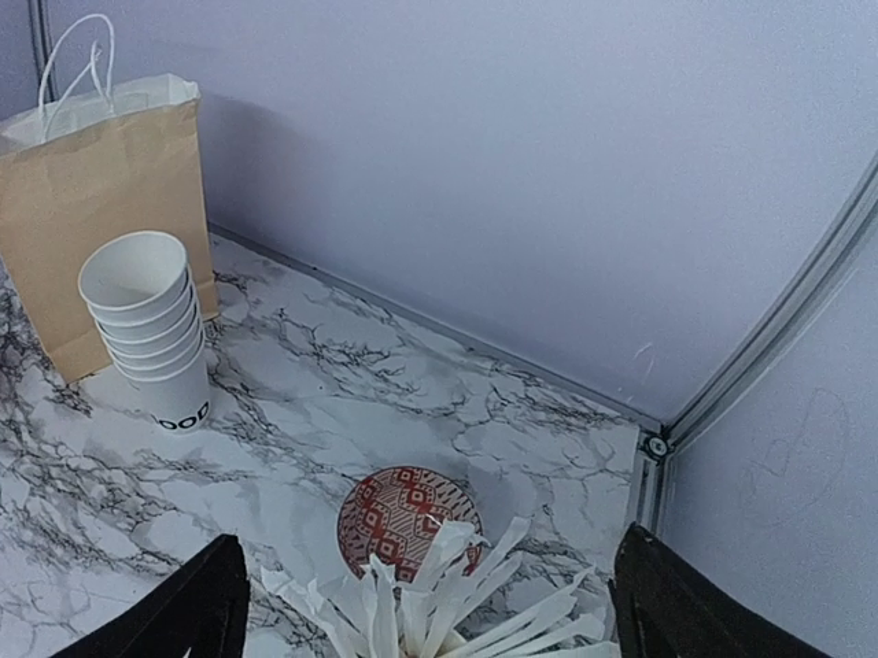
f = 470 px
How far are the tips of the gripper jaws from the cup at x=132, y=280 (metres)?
Around 0.358 m.
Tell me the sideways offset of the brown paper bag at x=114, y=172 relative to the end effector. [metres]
0.274 m left.
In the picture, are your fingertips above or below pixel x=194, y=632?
Above.
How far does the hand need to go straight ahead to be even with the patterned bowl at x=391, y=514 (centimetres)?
Around 19.9 cm.
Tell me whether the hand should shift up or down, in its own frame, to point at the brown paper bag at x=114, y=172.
Up.
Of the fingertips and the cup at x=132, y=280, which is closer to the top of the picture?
The cup at x=132, y=280.
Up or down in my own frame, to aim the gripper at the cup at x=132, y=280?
Down.
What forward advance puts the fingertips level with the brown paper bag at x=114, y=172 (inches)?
Around 11.9 in.
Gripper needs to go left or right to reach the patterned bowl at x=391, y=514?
Left.
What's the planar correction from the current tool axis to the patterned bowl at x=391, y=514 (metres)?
0.030 m left; 0.211 m down.
